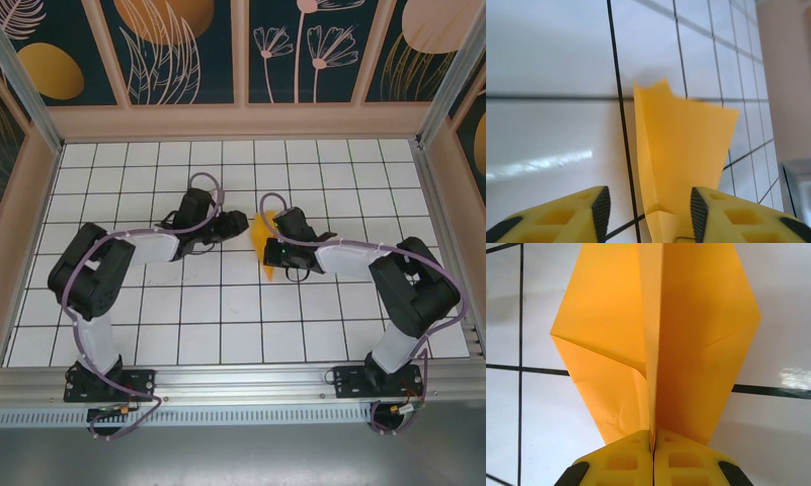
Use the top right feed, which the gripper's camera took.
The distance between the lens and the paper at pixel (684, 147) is 15.9 centimeters.
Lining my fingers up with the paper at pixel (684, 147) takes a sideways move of 2.7 centimeters to the right.
